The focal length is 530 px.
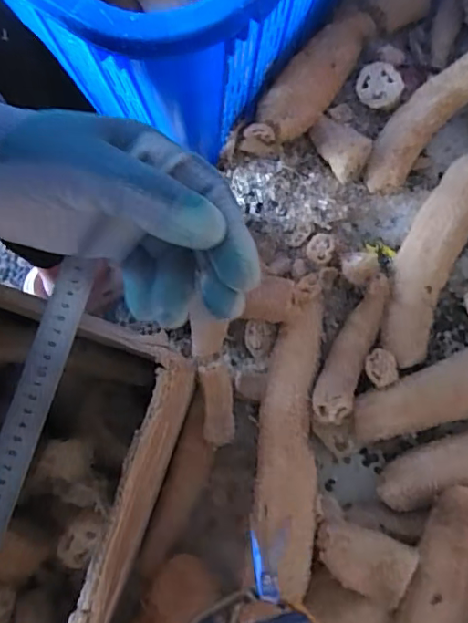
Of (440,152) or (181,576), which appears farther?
(440,152)

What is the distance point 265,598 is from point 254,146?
20.39 inches

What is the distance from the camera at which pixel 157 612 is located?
606 mm

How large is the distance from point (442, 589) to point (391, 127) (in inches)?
21.73

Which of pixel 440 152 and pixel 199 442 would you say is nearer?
pixel 199 442

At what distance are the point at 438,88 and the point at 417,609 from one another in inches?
24.20

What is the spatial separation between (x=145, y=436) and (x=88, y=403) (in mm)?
182

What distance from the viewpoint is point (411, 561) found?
1.934 feet

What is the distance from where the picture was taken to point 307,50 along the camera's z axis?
69.9cm

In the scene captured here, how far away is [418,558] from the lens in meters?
0.589

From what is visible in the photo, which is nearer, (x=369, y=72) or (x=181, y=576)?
(x=181, y=576)

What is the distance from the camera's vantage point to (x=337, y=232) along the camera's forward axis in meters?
0.725

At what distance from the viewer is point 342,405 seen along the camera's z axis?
0.626 metres

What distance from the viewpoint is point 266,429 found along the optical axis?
0.642m

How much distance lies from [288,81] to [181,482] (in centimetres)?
52.7

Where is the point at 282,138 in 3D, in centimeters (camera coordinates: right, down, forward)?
(6.5, -24.4, 70.0)

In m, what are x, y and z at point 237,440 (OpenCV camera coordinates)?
(0.004, 0.152, 0.697)

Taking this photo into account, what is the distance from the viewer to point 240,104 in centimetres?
64.8

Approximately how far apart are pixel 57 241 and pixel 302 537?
47.2 cm

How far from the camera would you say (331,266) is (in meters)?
0.695

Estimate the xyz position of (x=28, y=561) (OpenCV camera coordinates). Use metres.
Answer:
(-0.176, 0.206, 0.485)
